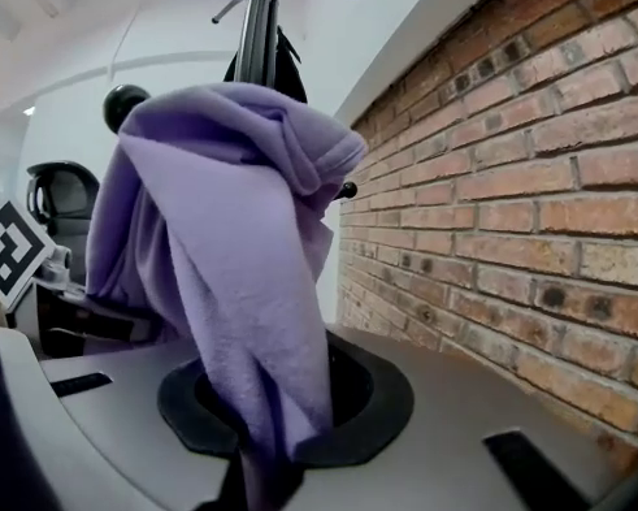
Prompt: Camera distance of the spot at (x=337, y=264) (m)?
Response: 1.034 m

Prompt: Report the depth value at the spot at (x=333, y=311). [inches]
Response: 41.9 in

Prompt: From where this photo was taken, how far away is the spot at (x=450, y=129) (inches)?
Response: 13.8 in

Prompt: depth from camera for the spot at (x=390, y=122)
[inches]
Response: 21.3 in

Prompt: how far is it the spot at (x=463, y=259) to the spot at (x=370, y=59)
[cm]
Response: 52.1 cm

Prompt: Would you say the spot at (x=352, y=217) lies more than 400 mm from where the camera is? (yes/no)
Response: yes

